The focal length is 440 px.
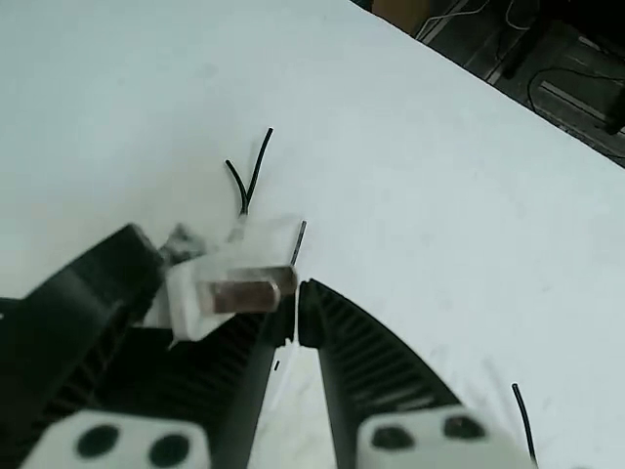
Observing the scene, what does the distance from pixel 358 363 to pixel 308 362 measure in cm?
23.5

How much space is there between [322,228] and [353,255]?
0.034m

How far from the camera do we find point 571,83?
1.308m

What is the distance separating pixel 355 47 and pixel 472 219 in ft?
0.682

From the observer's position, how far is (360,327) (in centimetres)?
11.3

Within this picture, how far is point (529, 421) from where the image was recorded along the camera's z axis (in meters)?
0.312

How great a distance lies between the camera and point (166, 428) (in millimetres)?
78

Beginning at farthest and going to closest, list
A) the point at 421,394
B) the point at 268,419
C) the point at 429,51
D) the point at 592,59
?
the point at 592,59 > the point at 429,51 > the point at 268,419 > the point at 421,394

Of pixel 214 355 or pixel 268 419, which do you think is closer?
pixel 214 355

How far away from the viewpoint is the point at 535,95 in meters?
1.290

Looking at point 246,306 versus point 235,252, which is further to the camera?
point 235,252

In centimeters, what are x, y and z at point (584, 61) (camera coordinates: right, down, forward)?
(79.6, -52.7, 133.7)

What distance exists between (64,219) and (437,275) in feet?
1.017

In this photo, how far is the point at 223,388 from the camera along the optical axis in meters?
0.091

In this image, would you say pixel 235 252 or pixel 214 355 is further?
pixel 235 252

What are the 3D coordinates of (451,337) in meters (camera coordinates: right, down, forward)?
(0.098, 0.078, 0.334)

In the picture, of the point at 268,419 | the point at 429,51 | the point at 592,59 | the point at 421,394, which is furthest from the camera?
the point at 592,59

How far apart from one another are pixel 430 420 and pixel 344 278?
0.270 meters

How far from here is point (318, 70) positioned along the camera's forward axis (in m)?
0.428

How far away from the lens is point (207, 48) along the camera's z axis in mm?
439

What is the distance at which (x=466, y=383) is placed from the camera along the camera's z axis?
1.055ft

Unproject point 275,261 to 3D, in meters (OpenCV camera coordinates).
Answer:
(-0.037, 0.021, 0.355)

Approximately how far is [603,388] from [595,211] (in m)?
0.145
